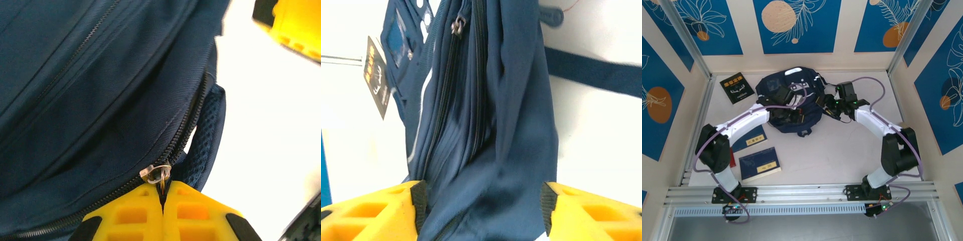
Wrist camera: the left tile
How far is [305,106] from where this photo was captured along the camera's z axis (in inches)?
14.40

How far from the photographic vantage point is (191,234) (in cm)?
5.9

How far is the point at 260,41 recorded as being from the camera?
0.31 m

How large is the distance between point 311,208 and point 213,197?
0.771 feet

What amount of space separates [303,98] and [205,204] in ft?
1.28

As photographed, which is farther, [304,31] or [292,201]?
[292,201]

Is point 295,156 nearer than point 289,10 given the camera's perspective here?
No

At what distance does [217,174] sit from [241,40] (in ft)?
0.67

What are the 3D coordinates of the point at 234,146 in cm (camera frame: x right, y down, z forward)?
(11.0, 3.9, 29.3)

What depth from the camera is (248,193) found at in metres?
0.30

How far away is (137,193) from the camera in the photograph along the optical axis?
79 millimetres

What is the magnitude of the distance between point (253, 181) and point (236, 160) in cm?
5.0

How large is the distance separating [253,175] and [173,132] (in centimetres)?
26.2

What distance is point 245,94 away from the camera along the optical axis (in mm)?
302

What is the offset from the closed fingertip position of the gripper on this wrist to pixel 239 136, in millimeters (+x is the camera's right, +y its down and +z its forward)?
(117, -10, 204)

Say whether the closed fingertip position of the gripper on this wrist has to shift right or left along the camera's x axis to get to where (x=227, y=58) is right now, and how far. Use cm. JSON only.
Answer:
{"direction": "right", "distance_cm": 9.7}

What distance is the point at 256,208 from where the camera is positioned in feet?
1.02

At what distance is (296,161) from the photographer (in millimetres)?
355

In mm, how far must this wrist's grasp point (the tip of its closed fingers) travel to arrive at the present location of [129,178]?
20

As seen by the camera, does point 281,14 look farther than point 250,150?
No

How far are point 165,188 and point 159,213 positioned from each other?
0.76 inches

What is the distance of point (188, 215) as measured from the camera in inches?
2.85

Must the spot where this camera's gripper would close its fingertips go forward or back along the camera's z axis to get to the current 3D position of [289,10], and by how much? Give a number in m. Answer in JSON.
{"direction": "forward", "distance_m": 0.037}

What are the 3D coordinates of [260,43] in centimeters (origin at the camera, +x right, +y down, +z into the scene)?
(15.9, -12.3, 31.4)

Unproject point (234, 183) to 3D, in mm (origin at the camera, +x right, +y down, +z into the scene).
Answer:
(110, 95, 293)
